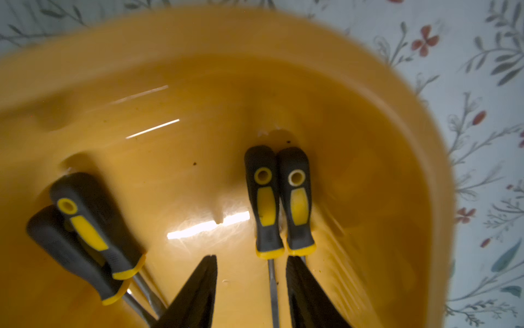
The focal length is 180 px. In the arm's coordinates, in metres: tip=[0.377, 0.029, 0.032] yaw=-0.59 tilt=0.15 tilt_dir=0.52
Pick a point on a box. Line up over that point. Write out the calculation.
Box: at (198, 99)
Going straight down, the gripper lands at: (253, 249)
Offset right in the picture ~ -0.026 m
Offset up in the picture ~ 0.076 m
Picture right, in the arm's axes = (cos(yaw), sin(yaw)) = (cos(-0.59), sin(-0.59)) = (0.831, -0.556)
Picture up, in the arm's axes = (-sin(yaw), cos(yaw)) = (0.556, 0.831)
Move = offset right * picture right + offset up * picture up = -0.026 * (0.831, -0.556) + 0.076 * (0.556, 0.831) = (0.021, 0.078) m
New position = tip + move = (0.377, 0.029) + (0.021, 0.078) = (0.398, 0.107) m
Length of the move = sqrt(0.021**2 + 0.078**2) = 0.081 m
Already lined up (within 0.02 m)? 0.081 >= 0.02, so no
